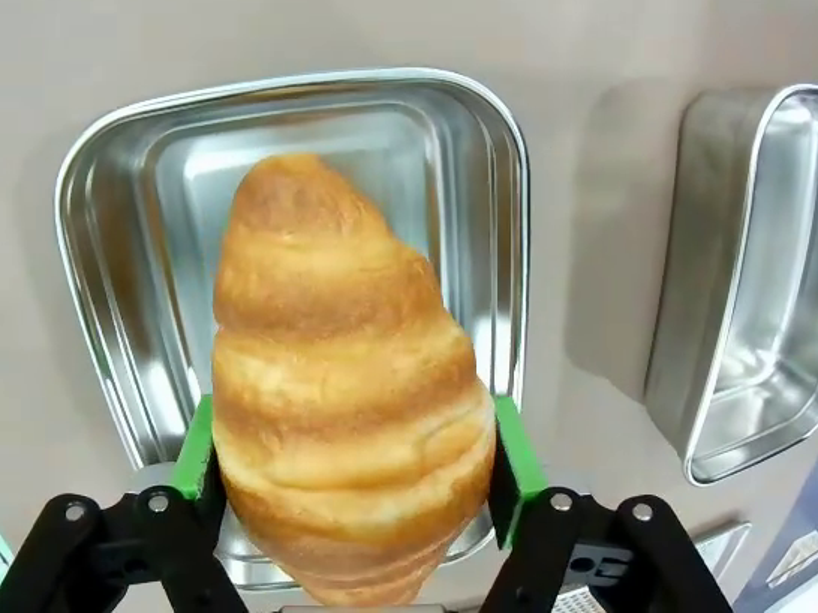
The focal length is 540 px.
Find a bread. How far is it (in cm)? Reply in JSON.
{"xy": [354, 432], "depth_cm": 9.6}
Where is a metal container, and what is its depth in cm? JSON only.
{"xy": [740, 384], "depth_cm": 25.1}
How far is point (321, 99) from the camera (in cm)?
17.3
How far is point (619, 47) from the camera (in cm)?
18.5
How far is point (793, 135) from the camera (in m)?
0.205
